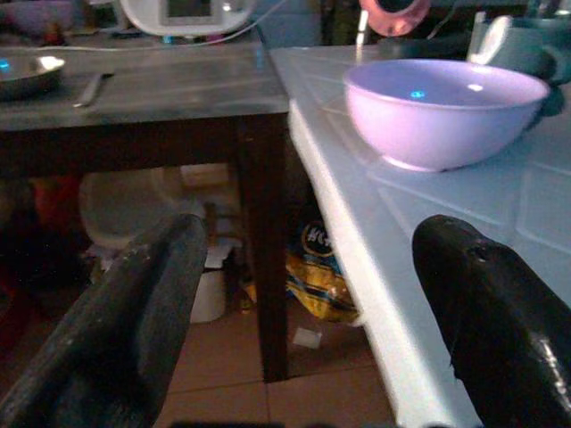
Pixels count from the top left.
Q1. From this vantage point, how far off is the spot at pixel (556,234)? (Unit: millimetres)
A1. Roughly 222 mm

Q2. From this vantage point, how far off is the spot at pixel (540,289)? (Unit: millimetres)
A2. Roughly 64 mm

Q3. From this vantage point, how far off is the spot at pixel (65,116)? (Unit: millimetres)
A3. Roughly 427 mm

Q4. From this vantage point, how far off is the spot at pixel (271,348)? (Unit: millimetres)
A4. Roughly 782 mm

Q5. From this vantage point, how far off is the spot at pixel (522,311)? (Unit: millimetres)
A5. Roughly 61 mm

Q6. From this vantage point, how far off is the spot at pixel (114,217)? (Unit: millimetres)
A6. Roughly 912 mm

